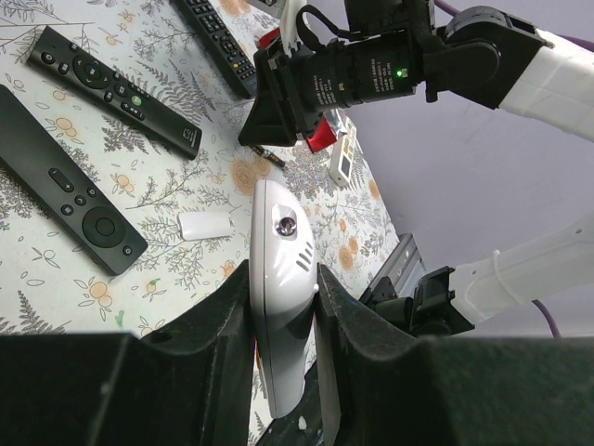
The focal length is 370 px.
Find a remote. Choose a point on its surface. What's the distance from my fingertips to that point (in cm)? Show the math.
Where the fingertips would meet: pixel (286, 270), depth: about 14.9 cm
Remote: pixel (32, 155), depth: about 24.5 cm
Forward = object depth - fingertip depth = 24.5 - 14.9 = 9.6 cm
Right of the fingertips: about -17.5 cm
Down from the fingertips: about -6.6 cm
Distance = sqrt(forward^2 + right^2 + down^2) = sqrt(9.6^2 + (-17.5)^2 + (-6.6)^2) = 21.0 cm
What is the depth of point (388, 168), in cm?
76.6
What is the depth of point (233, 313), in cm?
9.1
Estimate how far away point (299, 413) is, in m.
0.398
